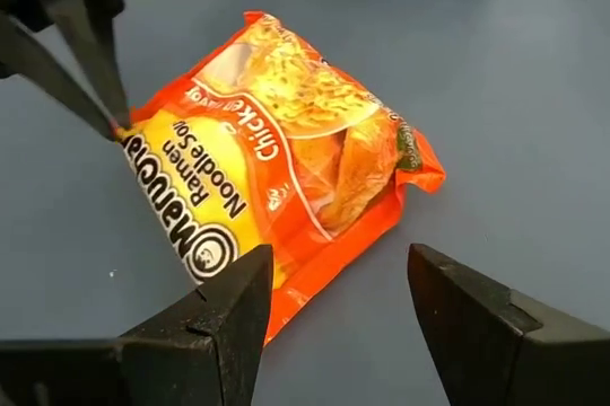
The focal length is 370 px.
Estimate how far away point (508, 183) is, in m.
0.160
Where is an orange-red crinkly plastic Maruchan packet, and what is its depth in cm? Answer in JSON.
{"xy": [267, 147], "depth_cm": 14.8}
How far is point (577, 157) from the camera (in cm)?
15.7
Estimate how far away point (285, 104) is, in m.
0.159
